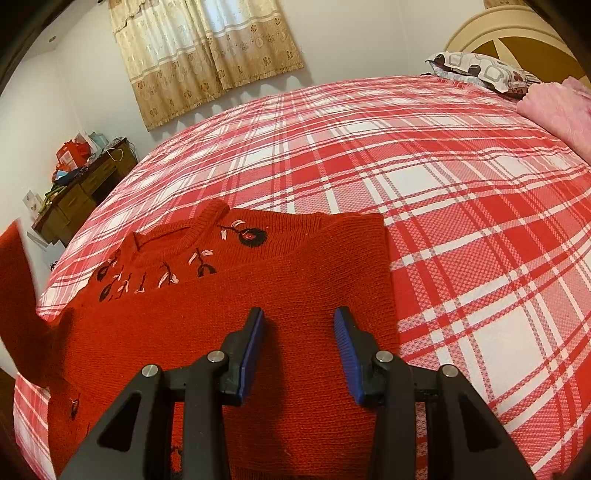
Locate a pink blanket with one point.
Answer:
(557,111)

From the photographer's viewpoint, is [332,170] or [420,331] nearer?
[420,331]

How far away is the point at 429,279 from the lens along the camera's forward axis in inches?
4.60

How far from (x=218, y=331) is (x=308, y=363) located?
6.0cm

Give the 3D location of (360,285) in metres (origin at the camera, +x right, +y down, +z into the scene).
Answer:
(0.036, 0.018, 0.123)

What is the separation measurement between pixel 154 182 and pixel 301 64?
1564 millimetres

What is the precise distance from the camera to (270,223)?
0.185 metres

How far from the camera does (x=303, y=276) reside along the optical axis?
136mm

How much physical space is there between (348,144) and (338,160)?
0.151 feet

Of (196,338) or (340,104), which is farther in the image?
(340,104)

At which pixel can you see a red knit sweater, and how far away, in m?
(229, 317), 0.131 m

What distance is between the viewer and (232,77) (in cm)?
131.2

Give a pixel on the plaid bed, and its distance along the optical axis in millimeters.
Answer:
(462, 192), 153 millimeters

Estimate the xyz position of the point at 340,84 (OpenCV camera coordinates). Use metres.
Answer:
(0.178, -0.684, 0.717)

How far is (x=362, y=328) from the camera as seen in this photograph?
0.106m

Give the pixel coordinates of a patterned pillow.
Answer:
[480,69]

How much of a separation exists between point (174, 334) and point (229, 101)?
6.406ft

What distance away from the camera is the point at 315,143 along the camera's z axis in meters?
0.284

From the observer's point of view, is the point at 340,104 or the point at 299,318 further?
the point at 340,104

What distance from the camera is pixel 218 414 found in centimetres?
4.9

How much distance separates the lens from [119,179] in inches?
58.90
